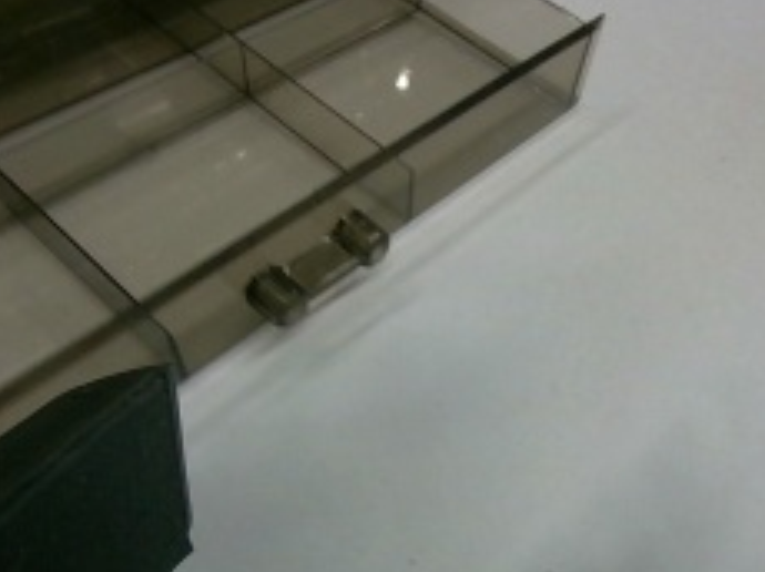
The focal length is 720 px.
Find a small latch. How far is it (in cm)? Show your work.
Pixel: (284, 287)
Endpoints: (260, 310), (377, 223)
Size in the image = sqrt((377 - 260)^2 + (310 - 223)^2) = 146 px
Actual size: about 3.4 cm
Distance = focal length * actual size / size in the image = 720 * 3.4 / 146 = 16.8 cm
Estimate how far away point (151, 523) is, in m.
0.077
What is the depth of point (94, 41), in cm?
21.4
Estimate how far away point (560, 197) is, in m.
0.206
